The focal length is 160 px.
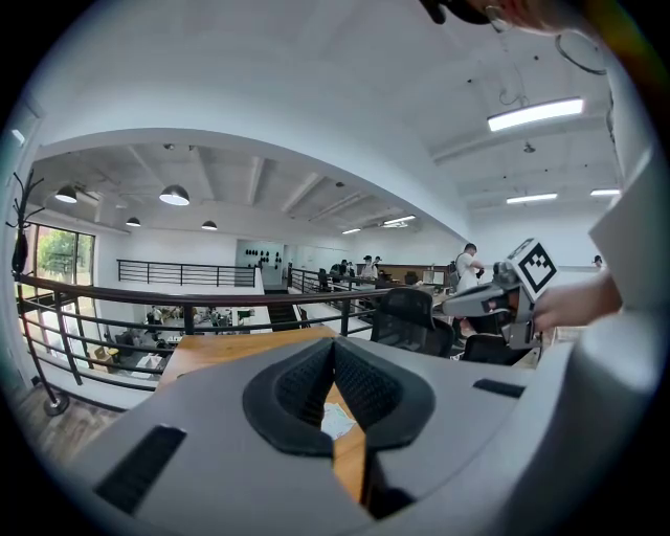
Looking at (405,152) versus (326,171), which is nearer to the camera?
(326,171)

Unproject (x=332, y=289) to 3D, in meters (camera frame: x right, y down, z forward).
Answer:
(-0.029, 0.768, 4.554)

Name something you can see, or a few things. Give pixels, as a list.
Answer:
- pack [335,420]

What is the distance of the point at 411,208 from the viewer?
2.150 metres

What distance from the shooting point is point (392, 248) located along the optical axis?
6.212 meters

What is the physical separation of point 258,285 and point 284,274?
5.179 feet

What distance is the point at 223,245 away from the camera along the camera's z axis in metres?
5.480

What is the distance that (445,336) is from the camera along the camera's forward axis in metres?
0.585

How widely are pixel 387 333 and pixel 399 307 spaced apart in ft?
0.630

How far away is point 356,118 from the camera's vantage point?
4.970 ft

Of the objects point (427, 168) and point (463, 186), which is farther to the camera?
point (463, 186)

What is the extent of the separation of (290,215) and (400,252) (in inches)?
189.92

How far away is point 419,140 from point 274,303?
351.3 cm

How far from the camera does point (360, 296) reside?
1534 millimetres

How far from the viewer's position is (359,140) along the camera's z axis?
4.995ft

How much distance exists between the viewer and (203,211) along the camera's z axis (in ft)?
15.376

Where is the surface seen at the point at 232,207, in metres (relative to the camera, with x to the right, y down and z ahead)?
(-3.880, -2.149, 5.309)

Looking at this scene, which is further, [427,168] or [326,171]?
[427,168]
